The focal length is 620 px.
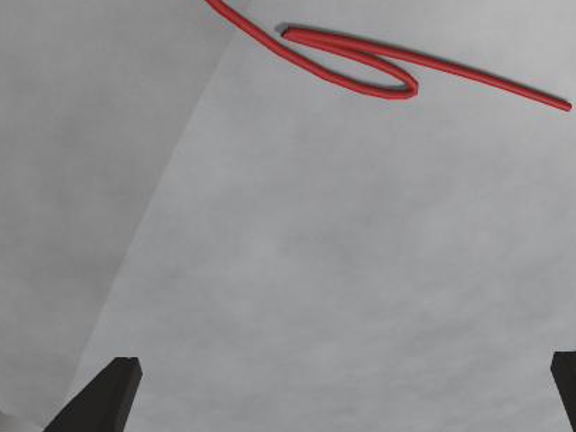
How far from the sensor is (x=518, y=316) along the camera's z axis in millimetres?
369

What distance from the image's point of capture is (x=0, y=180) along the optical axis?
0.26 meters

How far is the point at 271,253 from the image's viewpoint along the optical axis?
30.8cm

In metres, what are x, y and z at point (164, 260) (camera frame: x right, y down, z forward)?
(-0.062, 0.022, 0.304)

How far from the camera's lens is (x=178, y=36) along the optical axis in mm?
228

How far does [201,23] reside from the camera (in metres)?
0.23

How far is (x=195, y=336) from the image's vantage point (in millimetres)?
346

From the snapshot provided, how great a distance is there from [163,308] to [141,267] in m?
0.03

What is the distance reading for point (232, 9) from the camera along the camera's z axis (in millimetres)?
221

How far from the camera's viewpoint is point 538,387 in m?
0.43

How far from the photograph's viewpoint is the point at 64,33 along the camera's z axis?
0.724 ft

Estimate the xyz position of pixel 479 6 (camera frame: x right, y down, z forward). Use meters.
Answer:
(0.076, -0.085, 0.229)

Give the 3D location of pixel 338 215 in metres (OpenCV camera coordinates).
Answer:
(0.024, 0.000, 0.296)

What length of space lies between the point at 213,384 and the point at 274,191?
15.9cm
